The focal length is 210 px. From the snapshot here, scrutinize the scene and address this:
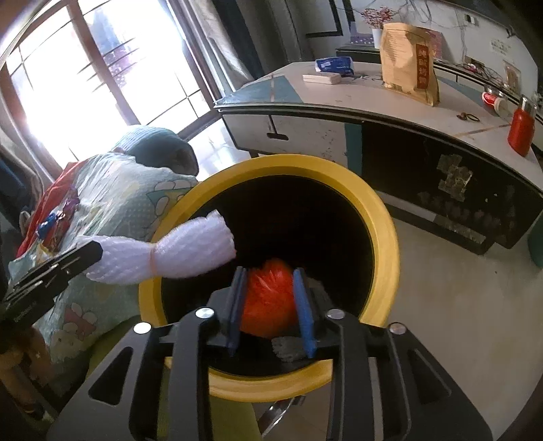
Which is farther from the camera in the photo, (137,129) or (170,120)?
(170,120)

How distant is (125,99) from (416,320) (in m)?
2.25

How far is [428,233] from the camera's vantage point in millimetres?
633

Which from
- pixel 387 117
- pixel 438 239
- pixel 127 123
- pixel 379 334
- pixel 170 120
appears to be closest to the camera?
pixel 379 334

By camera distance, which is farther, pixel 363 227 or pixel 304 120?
pixel 304 120

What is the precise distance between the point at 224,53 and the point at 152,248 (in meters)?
1.97

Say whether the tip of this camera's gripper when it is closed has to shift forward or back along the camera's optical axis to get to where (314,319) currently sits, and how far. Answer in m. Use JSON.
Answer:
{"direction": "back", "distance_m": 0.055}

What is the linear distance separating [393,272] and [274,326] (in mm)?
96

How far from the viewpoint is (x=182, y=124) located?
1.78 meters

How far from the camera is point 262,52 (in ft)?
5.13

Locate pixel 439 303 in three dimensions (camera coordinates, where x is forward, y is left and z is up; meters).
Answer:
(0.487, -0.569, -0.269)

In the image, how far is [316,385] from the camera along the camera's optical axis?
10.4 centimetres

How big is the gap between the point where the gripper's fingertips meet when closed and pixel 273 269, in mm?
22

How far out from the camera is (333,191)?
22.5 centimetres

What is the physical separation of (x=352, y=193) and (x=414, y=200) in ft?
1.70

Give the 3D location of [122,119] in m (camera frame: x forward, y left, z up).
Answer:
(1.298, 1.277, 0.891)

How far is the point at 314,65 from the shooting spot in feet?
2.91

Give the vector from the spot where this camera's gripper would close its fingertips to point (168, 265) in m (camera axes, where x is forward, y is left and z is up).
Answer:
(0.021, 0.082, 0.002)

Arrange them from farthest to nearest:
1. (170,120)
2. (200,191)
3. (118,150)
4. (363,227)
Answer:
(170,120) > (118,150) > (200,191) > (363,227)

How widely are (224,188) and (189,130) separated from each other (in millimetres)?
1937

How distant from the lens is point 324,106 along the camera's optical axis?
1.709 feet

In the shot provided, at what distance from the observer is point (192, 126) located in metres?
1.83

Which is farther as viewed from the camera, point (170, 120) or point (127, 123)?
point (170, 120)

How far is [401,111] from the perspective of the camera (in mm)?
414

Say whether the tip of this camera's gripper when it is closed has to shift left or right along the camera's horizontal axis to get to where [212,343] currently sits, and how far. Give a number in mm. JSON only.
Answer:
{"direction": "left", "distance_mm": 22}

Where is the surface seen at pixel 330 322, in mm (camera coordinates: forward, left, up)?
(72, -23, -39)

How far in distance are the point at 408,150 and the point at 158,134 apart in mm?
938
